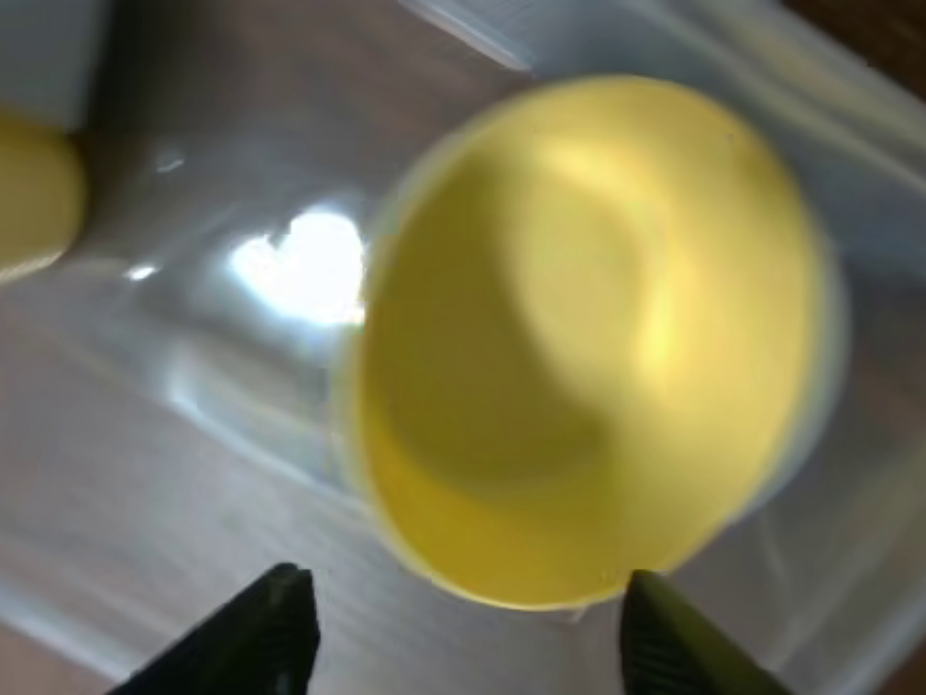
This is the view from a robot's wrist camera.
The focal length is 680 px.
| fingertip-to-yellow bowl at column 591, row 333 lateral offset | right 0.038 m |
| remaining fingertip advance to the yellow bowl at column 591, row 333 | 0.113 m |
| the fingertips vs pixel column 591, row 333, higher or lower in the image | lower |
